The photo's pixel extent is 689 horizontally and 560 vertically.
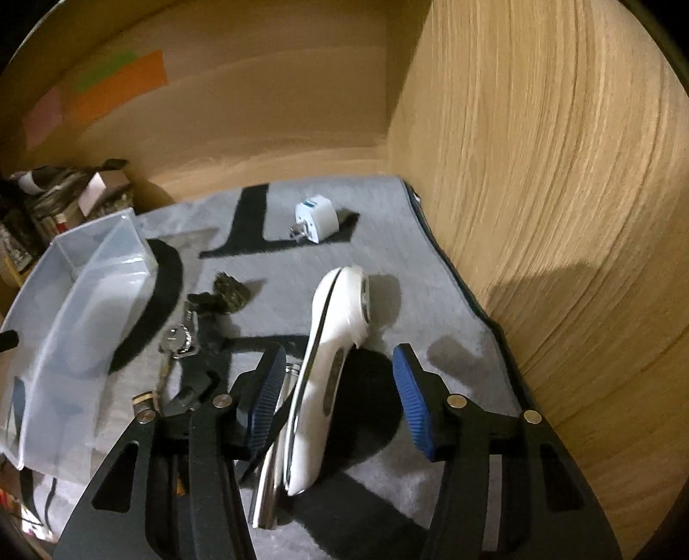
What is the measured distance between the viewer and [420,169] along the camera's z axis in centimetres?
25.7

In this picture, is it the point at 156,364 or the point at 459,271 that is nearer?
the point at 156,364

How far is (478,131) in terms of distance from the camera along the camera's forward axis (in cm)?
14.3

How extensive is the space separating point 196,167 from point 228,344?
1.029 feet

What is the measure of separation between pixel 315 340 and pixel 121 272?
0.873 feet

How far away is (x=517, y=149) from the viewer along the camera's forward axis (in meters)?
0.112

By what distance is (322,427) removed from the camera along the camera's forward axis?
128 millimetres

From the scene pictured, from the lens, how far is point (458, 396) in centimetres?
7.7

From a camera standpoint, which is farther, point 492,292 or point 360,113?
point 360,113

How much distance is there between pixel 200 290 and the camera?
0.223 meters

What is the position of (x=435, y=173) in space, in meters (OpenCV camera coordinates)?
(0.093, -0.107, 0.226)

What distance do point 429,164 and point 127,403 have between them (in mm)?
342

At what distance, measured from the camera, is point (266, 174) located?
375 millimetres

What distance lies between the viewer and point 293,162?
367mm

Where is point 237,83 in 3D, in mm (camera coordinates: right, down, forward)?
(-137, -278, 267)

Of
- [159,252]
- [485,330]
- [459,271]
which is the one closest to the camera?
[485,330]

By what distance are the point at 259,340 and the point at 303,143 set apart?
297 mm

